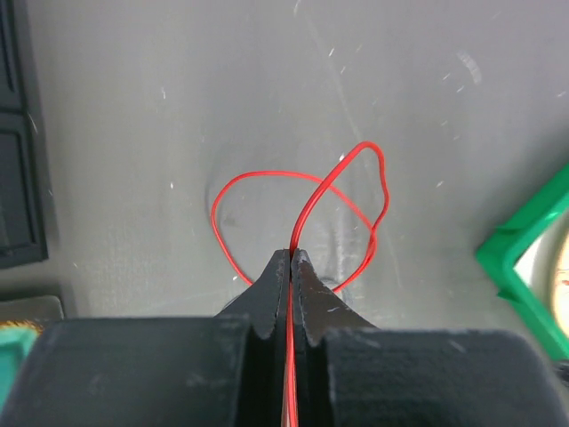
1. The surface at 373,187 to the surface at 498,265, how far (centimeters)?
About 14.4 centimeters.
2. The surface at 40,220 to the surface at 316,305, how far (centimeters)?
About 29.7 centimeters.
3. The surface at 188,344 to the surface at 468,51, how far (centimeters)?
About 44.9 centimeters.
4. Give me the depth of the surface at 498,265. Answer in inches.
About 13.4 inches.
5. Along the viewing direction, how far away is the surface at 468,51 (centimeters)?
About 38.1 centimeters.
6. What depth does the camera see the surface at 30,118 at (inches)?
About 12.1 inches.
